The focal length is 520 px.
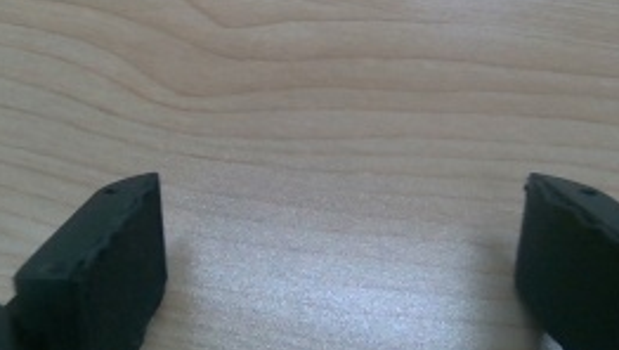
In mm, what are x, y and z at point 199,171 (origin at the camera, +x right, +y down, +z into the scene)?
(-26, -1, 121)

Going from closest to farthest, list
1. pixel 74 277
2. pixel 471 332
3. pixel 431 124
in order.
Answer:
pixel 74 277 < pixel 471 332 < pixel 431 124

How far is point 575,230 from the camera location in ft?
0.256

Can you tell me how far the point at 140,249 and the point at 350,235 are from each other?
5.0cm

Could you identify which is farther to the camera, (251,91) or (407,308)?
(251,91)

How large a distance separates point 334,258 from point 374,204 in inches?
0.64

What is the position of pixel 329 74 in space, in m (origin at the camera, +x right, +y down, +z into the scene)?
(0.005, -0.026, 0.136)

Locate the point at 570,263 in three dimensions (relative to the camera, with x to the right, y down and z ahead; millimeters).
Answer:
(40, 14, 79)

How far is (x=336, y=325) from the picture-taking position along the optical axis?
105 mm

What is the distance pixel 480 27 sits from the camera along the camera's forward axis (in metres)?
0.145

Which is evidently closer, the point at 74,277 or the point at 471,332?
the point at 74,277

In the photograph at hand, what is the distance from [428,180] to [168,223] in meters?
0.061

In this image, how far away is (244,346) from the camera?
10.3 centimetres

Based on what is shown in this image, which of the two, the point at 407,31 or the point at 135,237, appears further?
the point at 407,31

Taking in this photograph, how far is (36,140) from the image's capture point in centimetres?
12.4

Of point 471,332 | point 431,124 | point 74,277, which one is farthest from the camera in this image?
point 431,124

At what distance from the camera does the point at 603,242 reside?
72 millimetres

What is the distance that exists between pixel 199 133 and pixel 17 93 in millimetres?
50

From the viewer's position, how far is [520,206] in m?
0.120

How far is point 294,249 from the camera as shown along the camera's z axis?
0.113 meters

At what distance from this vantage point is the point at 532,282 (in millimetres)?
95

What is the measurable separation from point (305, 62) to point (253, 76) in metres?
0.014

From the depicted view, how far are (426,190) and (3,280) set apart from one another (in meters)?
0.095
